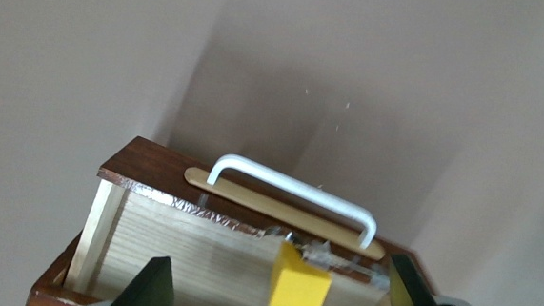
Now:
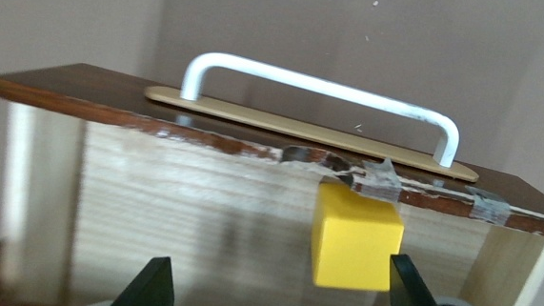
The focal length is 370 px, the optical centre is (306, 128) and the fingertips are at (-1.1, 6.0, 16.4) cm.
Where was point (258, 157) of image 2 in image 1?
[250, 235]
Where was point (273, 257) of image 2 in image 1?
[243, 280]
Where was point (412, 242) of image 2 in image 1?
[337, 286]
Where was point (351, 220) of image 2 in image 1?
[299, 272]
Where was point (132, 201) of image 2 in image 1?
[154, 230]
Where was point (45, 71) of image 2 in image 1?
[123, 154]
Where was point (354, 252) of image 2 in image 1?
[298, 291]
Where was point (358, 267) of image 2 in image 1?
[299, 300]
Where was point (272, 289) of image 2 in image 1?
[238, 301]
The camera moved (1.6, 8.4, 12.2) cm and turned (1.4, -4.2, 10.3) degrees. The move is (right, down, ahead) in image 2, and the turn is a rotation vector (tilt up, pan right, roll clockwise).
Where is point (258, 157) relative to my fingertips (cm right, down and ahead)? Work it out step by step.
In image 1: (250, 235)
Lens distortion: small
Without the rotation = (250, 235) rotated by (-1.4, 4.2, -10.3) degrees = (298, 250)
Disparity in y = 250 − 157 = 93 px
Pixels from centre = 250 − 128 = 122 px
Depth = (focal length × move down − pixels from centre × move ahead) ÷ disparity = (370 × 8.4 − 122 × 12.2) ÷ 93 = (3108 − 1488.4) ÷ 93 = 1619.6 ÷ 93 = 17.4 cm
Right of the camera = (x − centre x) × depth ÷ focal length = (258 − 306) × 17.4 ÷ 370 = -2.3 cm
Down from the camera = (y − centre y) × depth ÷ focal length = (157 − 128) × 17.4 ÷ 370 = 1.4 cm
From the fingertips = (right, down, depth) − fingertips = (-2.3, 1.4, 17.4) − (-1.1, 6.0, 16.4) = (-1.2, -4.6, 1.0) cm
Between the fingers? no
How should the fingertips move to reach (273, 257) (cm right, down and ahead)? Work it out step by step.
In image 1: (243, 280)
Lens distortion: small
Without the rotation = (243, 280) rotated by (-1.4, 4.2, -10.3) degrees = (299, 296)
Disparity in y = 296 − 257 = 39 px
Pixels from centre = 296 − 128 = 168 px
Depth = (focal length × move down − pixels from centre × move ahead) ÷ disparity = (370 × 8.4 − 168 × 12.2) ÷ 39 = (3108 − 2049.6) ÷ 39 = 1058.4 ÷ 39 = 27.1 cm
Right of the camera = (x − centre x) × depth ÷ focal length = (273 − 306) × 27.1 ÷ 370 = -2.4 cm
Down from the camera = (y − centre y) × depth ÷ focal length = (257 − 128) × 27.1 ÷ 370 = 9.4 cm
From the fingertips = (right, down, depth) − fingertips = (-2.4, 9.4, 27.1) − (-1.1, 6.0, 16.4) = (-1.3, 3.4, 10.7) cm
Between the fingers? no
